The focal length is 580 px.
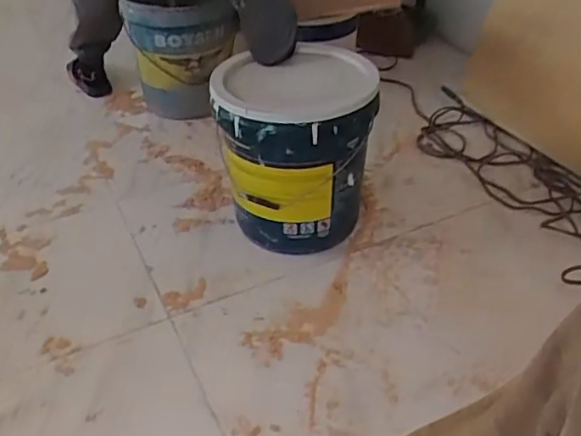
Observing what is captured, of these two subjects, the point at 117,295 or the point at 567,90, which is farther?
the point at 567,90

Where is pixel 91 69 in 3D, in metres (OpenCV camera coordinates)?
(-0.560, -0.418, 1.608)

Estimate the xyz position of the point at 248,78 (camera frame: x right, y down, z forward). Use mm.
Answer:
(-76, -253, 1051)

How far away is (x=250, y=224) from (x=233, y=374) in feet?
0.983

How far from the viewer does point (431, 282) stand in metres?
1.079

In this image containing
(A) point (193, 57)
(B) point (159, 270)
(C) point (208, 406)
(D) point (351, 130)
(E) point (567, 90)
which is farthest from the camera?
(A) point (193, 57)

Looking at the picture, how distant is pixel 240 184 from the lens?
1059mm

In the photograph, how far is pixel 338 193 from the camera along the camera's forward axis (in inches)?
41.88

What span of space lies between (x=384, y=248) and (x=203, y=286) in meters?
0.360

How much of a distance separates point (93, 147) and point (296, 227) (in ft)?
2.142

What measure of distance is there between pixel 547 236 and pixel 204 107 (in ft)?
2.851

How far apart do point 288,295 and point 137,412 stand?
33.0cm

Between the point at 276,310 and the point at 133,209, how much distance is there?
41.9cm

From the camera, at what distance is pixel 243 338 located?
99.0cm

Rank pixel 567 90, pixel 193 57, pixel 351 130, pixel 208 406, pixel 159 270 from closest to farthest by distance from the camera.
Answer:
pixel 208 406 < pixel 351 130 < pixel 159 270 < pixel 567 90 < pixel 193 57

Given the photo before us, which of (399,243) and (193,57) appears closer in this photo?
(399,243)

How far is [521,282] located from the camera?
1.072m

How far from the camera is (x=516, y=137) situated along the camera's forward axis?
139.1cm

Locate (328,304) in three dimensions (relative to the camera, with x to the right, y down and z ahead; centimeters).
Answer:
(6.7, 15.3, 103.8)

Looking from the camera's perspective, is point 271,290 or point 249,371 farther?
point 271,290

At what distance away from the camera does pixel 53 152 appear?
1.383 meters

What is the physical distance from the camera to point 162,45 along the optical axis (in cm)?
137.7

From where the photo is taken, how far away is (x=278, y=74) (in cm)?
107.1
